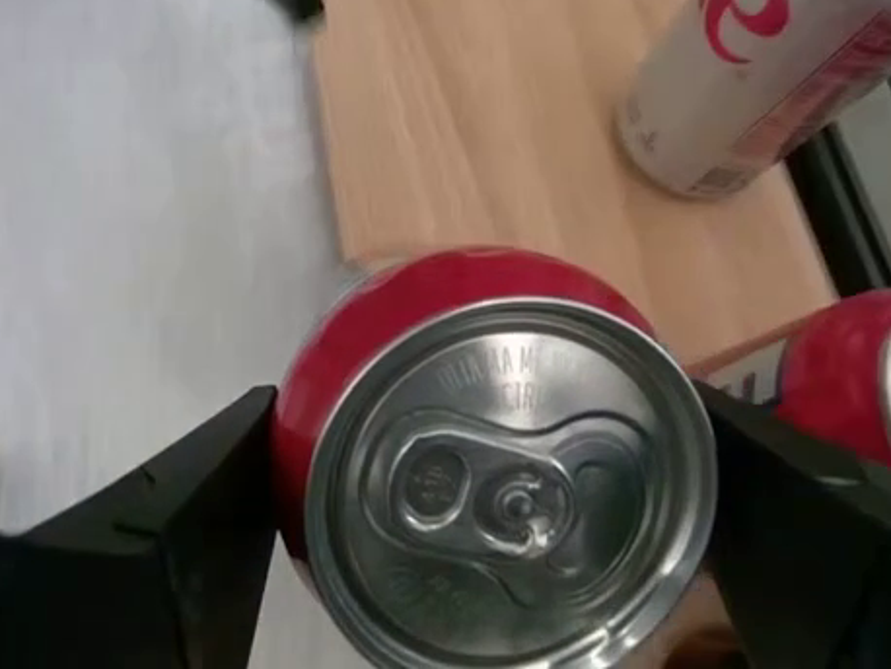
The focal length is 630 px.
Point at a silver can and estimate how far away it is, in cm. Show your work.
Position in the image: (508, 502)
Opposite edges: (310, 482), (714, 482)
Size in the image = 714 − 310 = 404 px
Real size ≈ 5.5 cm
Depth = focal length × real size ÷ size in the image = 630 × 5.5 ÷ 404 = 8.6 cm
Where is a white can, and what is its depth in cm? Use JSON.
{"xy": [790, 37], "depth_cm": 18.3}
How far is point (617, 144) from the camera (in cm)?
27.5
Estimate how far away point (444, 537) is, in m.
0.08
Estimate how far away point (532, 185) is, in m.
0.26
